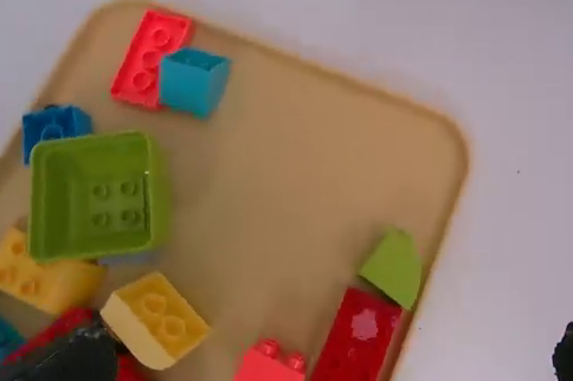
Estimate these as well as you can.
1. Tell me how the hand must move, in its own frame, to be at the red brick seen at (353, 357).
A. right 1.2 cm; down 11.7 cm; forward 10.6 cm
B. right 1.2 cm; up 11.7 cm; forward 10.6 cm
A.
